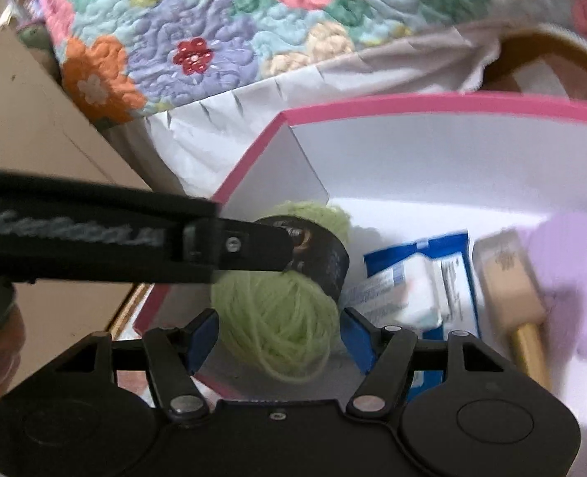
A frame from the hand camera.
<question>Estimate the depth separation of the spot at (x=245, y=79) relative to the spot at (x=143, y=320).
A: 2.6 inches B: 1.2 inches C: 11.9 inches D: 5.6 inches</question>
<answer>D</answer>
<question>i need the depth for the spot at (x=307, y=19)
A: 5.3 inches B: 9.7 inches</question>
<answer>B</answer>
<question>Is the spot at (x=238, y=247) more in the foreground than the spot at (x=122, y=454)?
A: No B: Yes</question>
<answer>A</answer>
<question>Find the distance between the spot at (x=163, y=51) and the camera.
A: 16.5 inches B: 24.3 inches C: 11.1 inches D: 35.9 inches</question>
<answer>C</answer>
